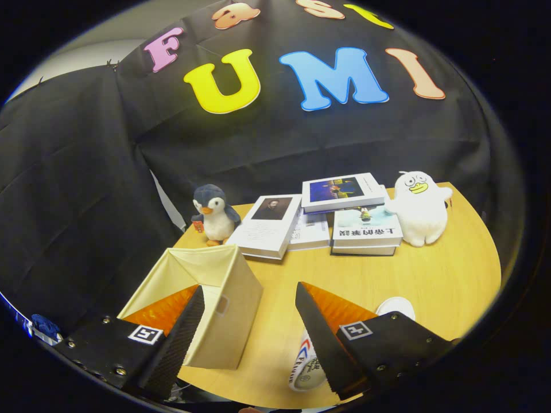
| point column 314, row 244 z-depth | 19 inches |
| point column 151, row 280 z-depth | 12 inches |
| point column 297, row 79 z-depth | 22 inches |
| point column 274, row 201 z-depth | 27 inches |
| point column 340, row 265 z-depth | 17 inches |
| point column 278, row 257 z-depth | 18 inches |
